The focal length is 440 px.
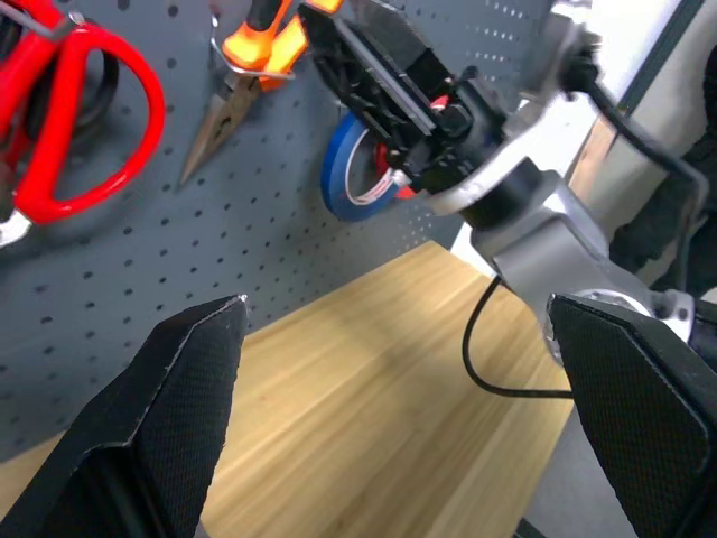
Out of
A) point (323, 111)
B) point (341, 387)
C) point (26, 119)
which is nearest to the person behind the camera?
point (26, 119)

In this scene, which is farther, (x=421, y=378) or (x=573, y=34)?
(x=421, y=378)

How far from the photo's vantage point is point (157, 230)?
0.274 meters

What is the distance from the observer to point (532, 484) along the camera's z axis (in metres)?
0.368

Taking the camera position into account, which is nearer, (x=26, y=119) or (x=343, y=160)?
(x=26, y=119)

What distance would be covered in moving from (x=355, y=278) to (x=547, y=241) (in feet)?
1.056

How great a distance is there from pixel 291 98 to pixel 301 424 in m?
0.248

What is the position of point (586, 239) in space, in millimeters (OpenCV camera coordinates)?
(115, -16, 219)

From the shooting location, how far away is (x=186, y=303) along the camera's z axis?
319mm

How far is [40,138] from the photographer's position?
0.506 feet

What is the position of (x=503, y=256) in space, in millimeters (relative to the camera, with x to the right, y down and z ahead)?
(78, -8, 236)

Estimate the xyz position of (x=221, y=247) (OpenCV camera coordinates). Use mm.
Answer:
(-102, -18, 326)

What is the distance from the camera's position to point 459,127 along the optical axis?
0.201m

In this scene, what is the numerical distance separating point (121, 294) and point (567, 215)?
0.269 metres

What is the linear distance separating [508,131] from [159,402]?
7.65 inches

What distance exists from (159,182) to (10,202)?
0.099m

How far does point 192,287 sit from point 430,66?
0.225 metres

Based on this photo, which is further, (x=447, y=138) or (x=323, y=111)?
(x=323, y=111)

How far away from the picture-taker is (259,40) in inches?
8.50

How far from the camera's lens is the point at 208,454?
0.080m

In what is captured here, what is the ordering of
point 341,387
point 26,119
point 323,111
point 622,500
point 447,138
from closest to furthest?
point 622,500 < point 26,119 < point 447,138 < point 323,111 < point 341,387

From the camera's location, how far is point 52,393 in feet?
0.930

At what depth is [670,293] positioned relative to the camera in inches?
9.30
